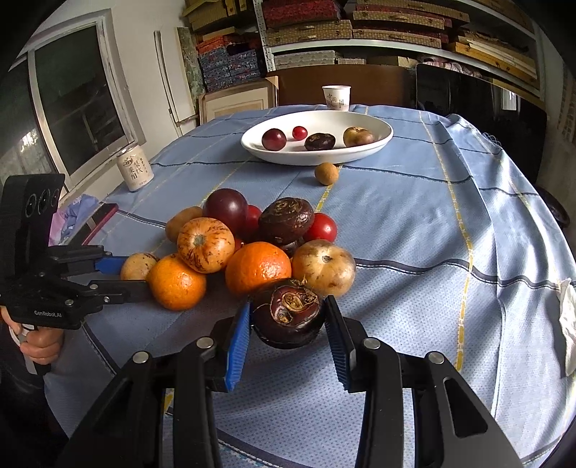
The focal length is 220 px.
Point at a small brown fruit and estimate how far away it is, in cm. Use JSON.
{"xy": [327, 174], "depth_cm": 24.5}
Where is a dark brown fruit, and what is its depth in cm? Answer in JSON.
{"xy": [288, 313], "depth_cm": 10.7}
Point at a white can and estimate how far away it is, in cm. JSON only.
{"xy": [135, 173], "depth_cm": 34.8}
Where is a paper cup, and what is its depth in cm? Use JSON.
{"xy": [337, 97], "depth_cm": 45.3}
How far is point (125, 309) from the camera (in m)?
0.159
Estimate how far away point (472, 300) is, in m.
0.123
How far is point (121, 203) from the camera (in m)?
0.351
